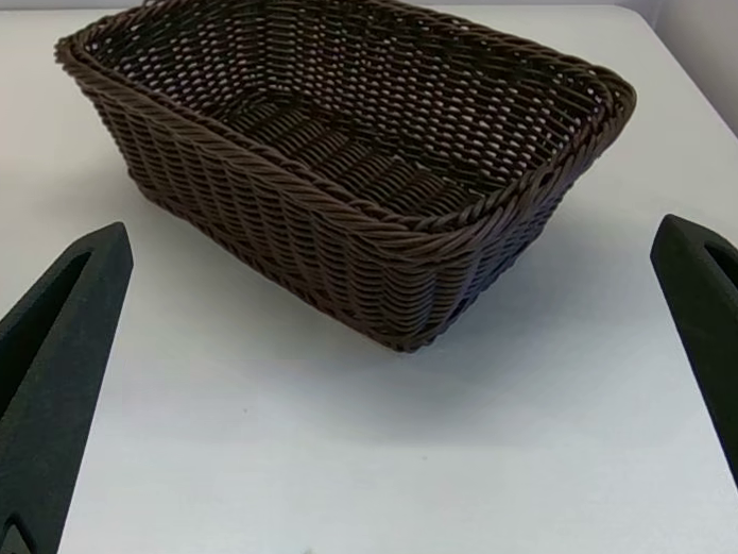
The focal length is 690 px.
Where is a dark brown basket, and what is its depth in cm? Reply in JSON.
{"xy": [365, 136], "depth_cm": 54.5}
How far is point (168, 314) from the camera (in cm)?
42.4
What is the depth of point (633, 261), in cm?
45.3
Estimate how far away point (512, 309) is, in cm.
42.2
